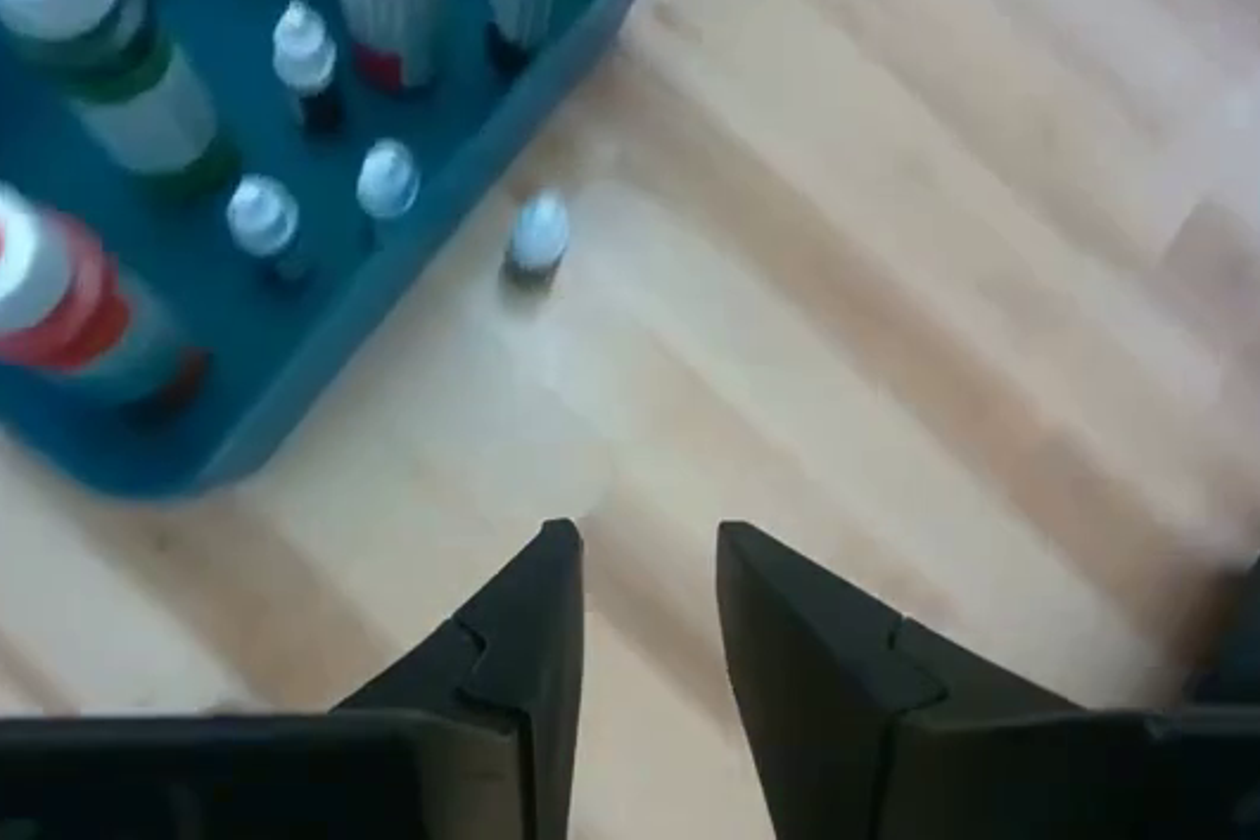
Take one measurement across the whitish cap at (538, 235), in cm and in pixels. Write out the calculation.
Physical size ≈ 2.4 cm
Endpoints: (538, 195), (538, 271)
Apparent size = 271 - 195 = 76 px
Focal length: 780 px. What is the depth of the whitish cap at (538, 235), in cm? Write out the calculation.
Depth = focal length · physical size / apparent size = 780 · 2.4 / 76 = 24.6 cm
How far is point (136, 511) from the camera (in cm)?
24.2
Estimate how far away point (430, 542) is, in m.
0.254
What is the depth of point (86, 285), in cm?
17.3
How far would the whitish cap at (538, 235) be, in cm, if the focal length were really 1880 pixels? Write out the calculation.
Depth = focal length · physical size / apparent size = 1880 · 2.4 / 76 = 59.4 cm
